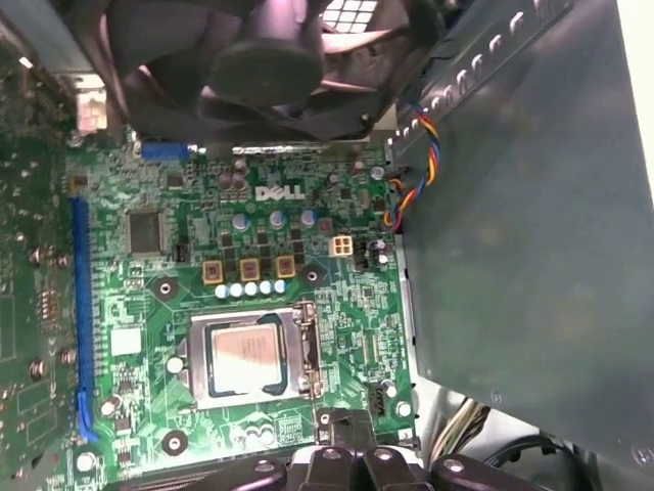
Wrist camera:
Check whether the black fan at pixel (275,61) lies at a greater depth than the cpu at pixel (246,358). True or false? false
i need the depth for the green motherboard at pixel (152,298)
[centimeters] 20.2
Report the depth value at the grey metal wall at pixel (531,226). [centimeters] 13.6
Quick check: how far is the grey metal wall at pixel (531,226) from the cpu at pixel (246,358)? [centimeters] 14.3
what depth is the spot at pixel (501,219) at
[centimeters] 15.2
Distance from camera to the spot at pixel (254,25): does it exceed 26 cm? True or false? false
